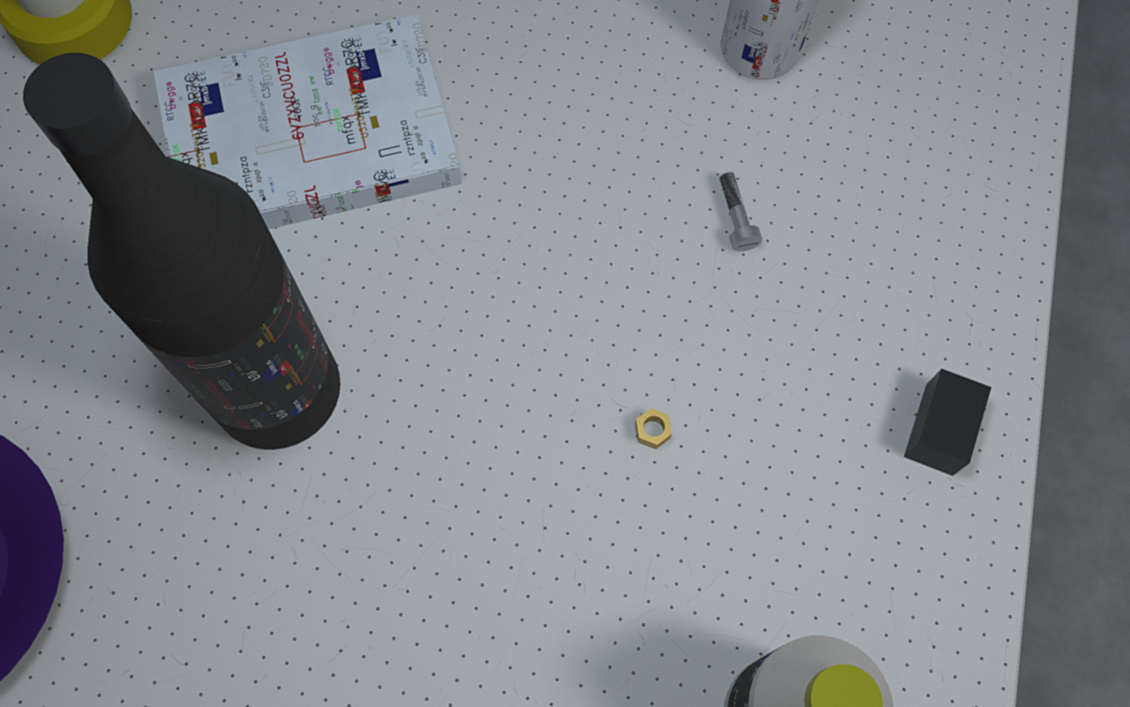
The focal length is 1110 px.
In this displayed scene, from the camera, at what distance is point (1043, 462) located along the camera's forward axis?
1.500 meters

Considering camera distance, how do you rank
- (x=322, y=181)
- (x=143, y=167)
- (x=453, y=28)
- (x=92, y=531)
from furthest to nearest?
(x=453, y=28)
(x=322, y=181)
(x=92, y=531)
(x=143, y=167)

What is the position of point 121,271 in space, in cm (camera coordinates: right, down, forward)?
(-17.8, -3.3, 44.4)

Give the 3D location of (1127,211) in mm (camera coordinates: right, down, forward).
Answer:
(836, -210, 1641)

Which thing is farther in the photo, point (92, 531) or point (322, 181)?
point (322, 181)

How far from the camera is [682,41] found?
743 mm

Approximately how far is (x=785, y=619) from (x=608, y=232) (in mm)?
254

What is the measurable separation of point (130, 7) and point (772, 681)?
589mm

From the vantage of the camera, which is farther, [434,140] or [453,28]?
[453,28]

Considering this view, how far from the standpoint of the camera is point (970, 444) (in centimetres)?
61.5

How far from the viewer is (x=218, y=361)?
50.5 centimetres

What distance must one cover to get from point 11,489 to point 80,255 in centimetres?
15.1

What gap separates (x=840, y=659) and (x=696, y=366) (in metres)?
0.216

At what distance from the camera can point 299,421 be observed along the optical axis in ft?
2.009

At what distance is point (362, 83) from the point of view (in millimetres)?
701

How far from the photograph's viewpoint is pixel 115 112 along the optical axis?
0.373 metres

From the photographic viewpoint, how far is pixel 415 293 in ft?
2.209
